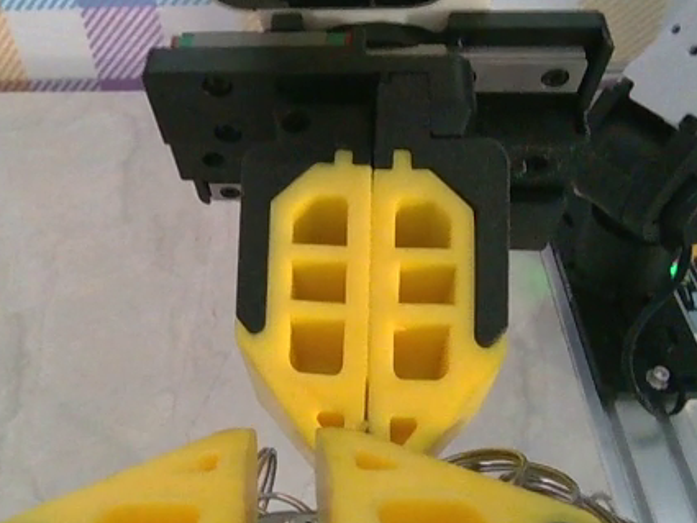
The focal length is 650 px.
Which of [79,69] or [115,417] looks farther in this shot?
[79,69]

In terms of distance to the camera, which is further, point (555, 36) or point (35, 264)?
point (35, 264)

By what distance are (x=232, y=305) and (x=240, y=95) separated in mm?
350

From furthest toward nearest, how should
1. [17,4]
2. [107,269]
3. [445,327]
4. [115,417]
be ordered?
[17,4] > [107,269] > [115,417] > [445,327]

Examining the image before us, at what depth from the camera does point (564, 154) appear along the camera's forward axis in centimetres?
15.7

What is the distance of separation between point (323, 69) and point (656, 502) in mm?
352

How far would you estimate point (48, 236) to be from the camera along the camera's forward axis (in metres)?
0.518

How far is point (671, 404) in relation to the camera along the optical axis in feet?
1.376

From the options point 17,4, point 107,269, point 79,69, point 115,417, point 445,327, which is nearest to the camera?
point 445,327

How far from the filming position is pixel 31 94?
67.1 centimetres

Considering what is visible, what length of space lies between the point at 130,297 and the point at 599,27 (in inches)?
16.09

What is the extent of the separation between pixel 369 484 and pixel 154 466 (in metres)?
0.026

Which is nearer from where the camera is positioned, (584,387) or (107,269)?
(584,387)

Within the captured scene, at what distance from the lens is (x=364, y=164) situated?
12.6 cm

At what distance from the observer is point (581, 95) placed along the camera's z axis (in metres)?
0.151

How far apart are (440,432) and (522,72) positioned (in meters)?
0.079

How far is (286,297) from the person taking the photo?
0.120 m

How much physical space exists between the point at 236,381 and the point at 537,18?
33.8 cm

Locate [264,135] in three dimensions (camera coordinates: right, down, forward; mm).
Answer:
(-19, -29, 146)

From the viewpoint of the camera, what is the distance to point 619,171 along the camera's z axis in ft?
1.276

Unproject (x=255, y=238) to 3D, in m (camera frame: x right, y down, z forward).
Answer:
(-0.018, -0.005, 0.124)

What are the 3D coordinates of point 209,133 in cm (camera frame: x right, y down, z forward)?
(-3.2, -3.0, 14.6)

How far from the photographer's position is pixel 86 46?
69.1 centimetres
